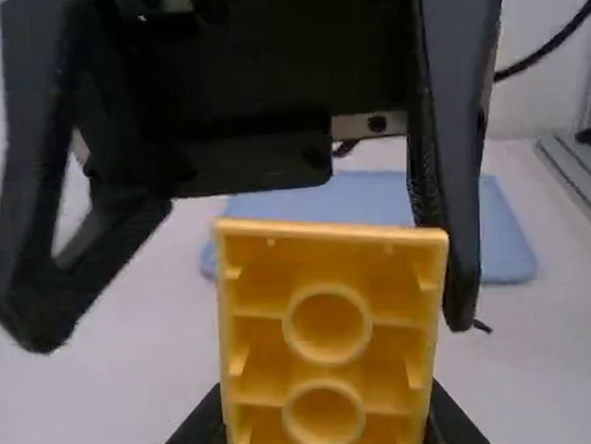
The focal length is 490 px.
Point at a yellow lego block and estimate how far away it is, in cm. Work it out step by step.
Position in the image: (327, 374)
Edges: (220, 359), (432, 370)
Size in the image = √((432 - 220)² + (370 - 359)²) = 212 px
True size ≈ 3.3 cm
Depth = focal length · true size / size in the image = 490 · 3.3 / 212 = 7.6 cm
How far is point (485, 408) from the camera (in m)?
0.390
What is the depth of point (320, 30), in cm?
12.4
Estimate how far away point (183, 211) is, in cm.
70.3
